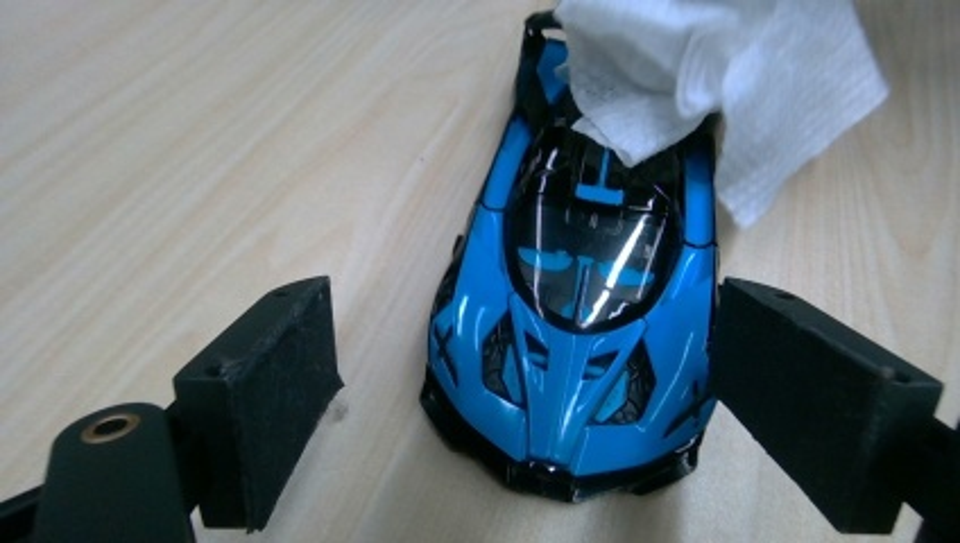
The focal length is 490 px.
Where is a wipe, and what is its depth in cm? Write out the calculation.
Pixel: (764, 62)
Endpoints: (583, 113), (866, 113)
Apparent span = 866 - 583 = 283 px
True span ≈ 6.9 cm
Depth = focal length × true span / apparent span = 490 × 6.9 / 283 = 11.9 cm
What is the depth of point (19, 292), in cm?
15.0
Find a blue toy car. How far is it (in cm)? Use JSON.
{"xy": [564, 392], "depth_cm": 10.7}
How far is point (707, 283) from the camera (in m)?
0.11
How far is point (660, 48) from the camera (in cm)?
11.9
